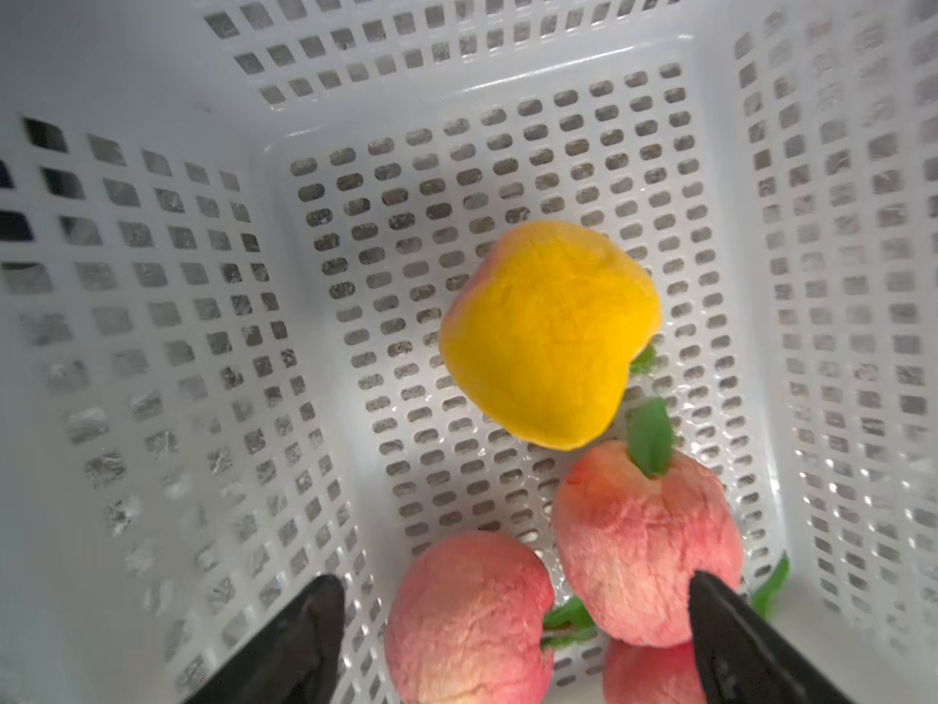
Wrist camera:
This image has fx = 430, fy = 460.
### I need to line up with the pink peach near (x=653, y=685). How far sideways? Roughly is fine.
5 cm to the right

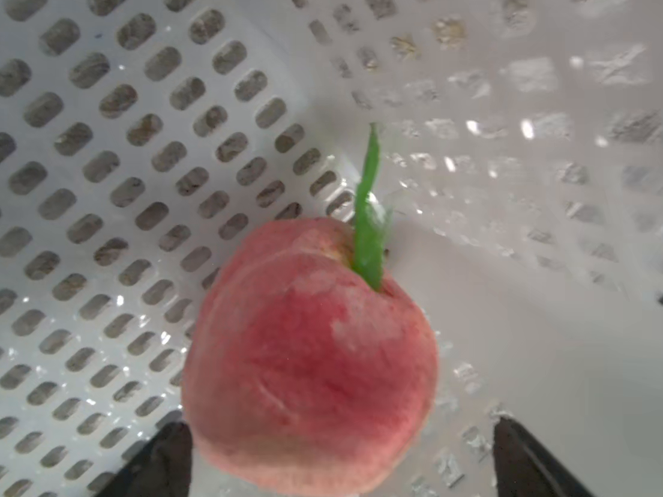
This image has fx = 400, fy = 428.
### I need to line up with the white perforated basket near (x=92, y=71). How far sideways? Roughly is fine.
7 cm to the left

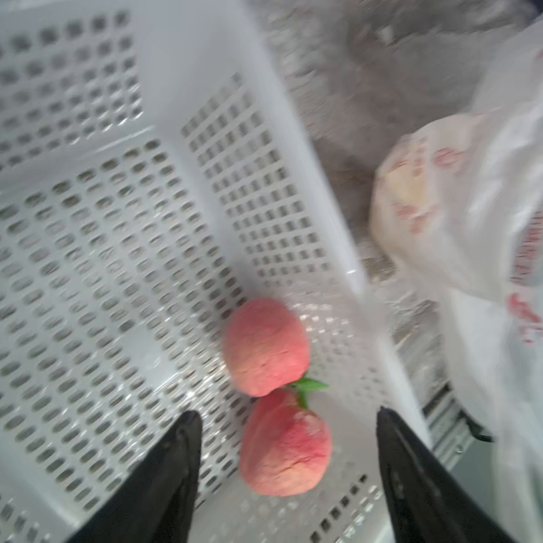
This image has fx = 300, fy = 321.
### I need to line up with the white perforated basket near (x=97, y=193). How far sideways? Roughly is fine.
13 cm to the left

